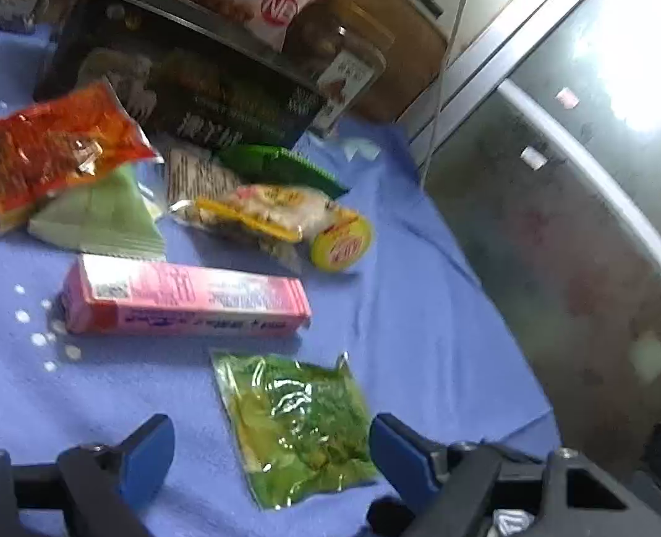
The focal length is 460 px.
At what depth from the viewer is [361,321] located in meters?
0.291

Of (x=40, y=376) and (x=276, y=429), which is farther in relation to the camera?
(x=276, y=429)

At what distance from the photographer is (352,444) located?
20.5 centimetres

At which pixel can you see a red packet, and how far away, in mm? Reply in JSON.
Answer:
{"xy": [45, 151], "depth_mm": 168}

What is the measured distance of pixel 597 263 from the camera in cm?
57.2

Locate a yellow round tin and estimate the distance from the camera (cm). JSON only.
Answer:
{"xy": [342, 244], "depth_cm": 31.4}

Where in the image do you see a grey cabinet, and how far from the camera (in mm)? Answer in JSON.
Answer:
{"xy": [626, 170], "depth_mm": 549}

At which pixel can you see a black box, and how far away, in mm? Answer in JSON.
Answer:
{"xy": [175, 77], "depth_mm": 268}

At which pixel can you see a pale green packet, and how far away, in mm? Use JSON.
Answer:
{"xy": [101, 219], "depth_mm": 179}

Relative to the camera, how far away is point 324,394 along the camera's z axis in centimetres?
21.8

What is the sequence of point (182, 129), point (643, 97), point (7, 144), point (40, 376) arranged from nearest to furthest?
point (40, 376) → point (7, 144) → point (182, 129) → point (643, 97)

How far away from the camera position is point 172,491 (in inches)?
5.28

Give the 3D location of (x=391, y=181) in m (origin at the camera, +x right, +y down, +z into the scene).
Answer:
(0.081, -0.116, 0.603)

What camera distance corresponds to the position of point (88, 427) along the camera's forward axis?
0.129m

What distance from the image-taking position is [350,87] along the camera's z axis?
0.523 meters

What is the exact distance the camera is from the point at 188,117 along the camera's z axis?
0.295 meters

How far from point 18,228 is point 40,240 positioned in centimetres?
1.2

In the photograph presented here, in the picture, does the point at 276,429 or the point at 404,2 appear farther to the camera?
the point at 404,2

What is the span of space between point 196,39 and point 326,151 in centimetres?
26.4

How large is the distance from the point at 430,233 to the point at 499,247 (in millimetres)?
174

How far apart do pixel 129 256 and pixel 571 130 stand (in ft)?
2.136

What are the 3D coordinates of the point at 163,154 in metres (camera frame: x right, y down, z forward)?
(-0.103, -0.074, 0.271)

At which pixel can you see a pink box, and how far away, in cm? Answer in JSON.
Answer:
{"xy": [184, 296], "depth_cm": 17.4}
